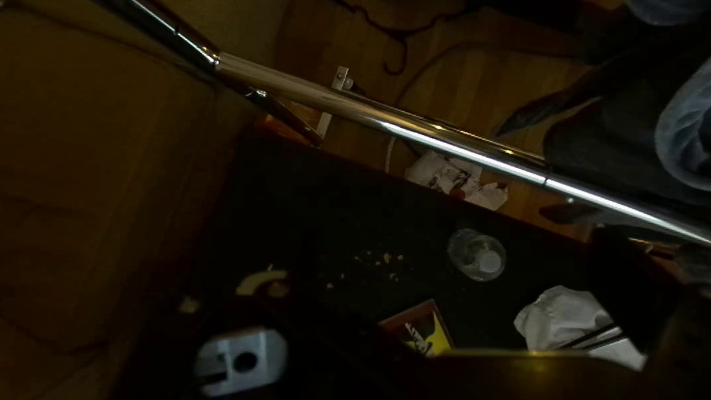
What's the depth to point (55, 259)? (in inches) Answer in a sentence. Relative to the camera, point (55, 259) sits at a depth of 33.5 in.
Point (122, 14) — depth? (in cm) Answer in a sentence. Point (122, 14) sits 27.3 cm from the camera.
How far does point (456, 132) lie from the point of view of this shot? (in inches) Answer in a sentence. Point (456, 132) appears at a camera distance of 15.3 in.
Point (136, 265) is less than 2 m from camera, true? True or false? True.
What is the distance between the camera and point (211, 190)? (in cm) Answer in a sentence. The distance from the camera to point (211, 190) is 108.4 cm.
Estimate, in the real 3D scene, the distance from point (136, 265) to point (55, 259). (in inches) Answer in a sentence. The distance of point (136, 265) from point (55, 259) is about 5.0 in.
